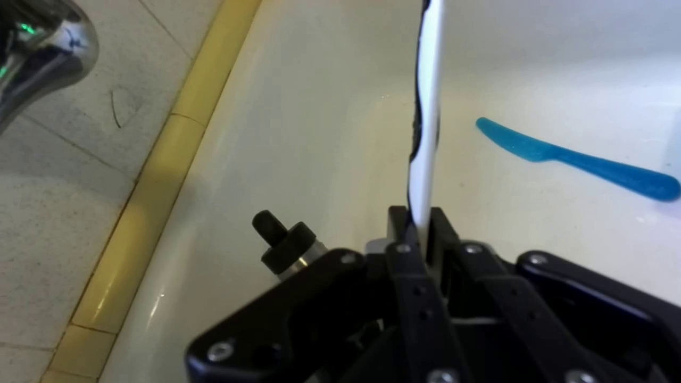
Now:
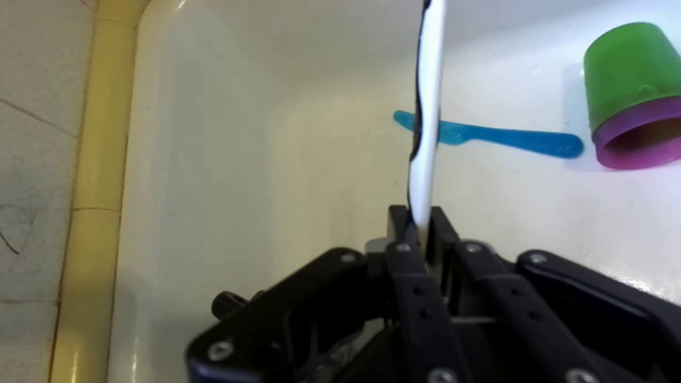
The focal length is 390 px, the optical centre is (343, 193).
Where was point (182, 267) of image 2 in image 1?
[240, 192]
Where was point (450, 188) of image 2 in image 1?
[515, 203]
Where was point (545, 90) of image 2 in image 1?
[650, 126]
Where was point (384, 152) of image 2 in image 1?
[457, 154]
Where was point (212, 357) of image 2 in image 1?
on the gripper
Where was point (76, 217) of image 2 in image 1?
[171, 120]
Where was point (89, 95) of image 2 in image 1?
[211, 30]
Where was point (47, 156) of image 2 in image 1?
[164, 63]
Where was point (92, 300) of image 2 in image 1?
[161, 189]
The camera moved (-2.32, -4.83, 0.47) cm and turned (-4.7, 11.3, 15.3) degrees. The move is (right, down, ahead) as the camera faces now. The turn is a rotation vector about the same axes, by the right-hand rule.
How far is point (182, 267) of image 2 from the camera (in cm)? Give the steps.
Match in image 1: (240, 192)
Lens distortion: small
Corrected for the turn = (240, 192) rotated by (4.7, -11.3, -15.3) degrees = (152, 199)
Shift in y = 199 - 267 = -68 px
Pixels from centre = 199 - 193 = 6 px
Depth = (focal length * move down - pixels from centre * move ahead) / shift = (390 * (-4.83) - 6 * 0.47) / (-68) = (-1883.7 - 2.82) / (-68) = -1886.52 / (-68) = 27.7 cm
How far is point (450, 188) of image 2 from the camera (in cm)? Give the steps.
Match in image 1: (515, 203)
Lens distortion: small
Corrected for the turn = (515, 203) rotated by (4.7, -11.3, -15.3) degrees = (424, 138)
Shift in y = 138 - 188 = -50 px
Pixels from centre = 138 - 193 = -55 px
Depth = (focal length * move down - pixels from centre * move ahead) / shift = (390 * (-4.83) - (-55) * 0.47) / (-50) = (-1883.7 - (-25.85)) / (-50) = -1857.85 / (-50) = 37.2 cm
